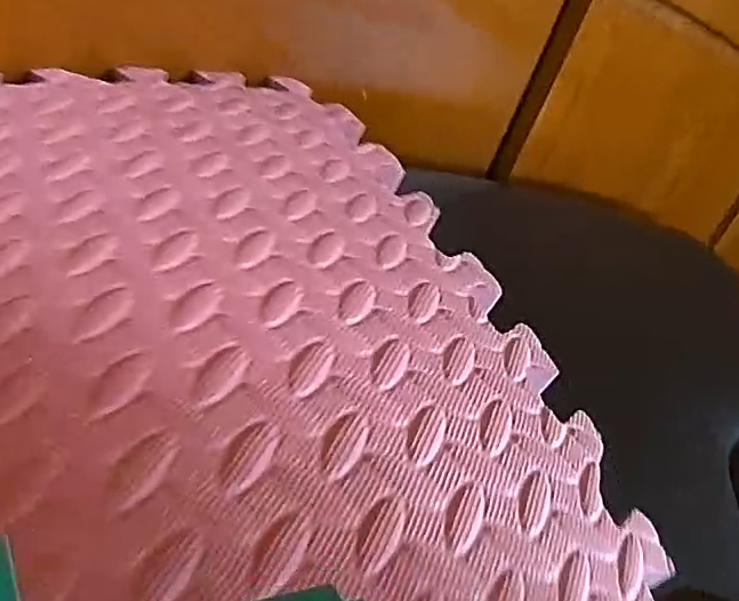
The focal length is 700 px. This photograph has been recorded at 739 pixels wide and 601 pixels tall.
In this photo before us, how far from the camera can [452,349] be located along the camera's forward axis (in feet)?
0.882

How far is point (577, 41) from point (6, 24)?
0.381 m

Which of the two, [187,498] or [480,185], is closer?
[187,498]

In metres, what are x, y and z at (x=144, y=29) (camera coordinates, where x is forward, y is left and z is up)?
(0.355, 0.111, 0.155)

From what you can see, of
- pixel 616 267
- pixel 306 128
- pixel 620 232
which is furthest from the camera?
pixel 620 232

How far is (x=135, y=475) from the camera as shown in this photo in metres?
0.174

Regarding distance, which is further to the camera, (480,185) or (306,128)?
(480,185)

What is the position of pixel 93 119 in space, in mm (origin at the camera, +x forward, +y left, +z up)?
(309, 123, 91)

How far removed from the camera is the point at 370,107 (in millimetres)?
461

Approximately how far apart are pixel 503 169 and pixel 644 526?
0.358 m

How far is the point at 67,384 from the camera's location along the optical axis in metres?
0.188

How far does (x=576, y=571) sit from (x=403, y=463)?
68 millimetres

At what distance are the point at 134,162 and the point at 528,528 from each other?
21.4 cm

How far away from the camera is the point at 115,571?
0.151 metres

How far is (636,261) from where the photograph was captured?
485 millimetres

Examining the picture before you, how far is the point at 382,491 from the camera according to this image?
20.4cm

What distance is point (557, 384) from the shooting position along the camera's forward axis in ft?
0.953

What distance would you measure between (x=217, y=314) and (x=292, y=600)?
144 mm

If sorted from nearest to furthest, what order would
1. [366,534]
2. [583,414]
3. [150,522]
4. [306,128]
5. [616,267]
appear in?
[150,522]
[366,534]
[583,414]
[306,128]
[616,267]

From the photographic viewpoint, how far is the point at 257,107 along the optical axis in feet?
1.220

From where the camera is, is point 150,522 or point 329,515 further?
point 329,515

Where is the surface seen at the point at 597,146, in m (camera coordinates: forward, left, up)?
(0.575, -0.199, 0.138)

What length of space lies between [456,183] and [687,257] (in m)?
0.234
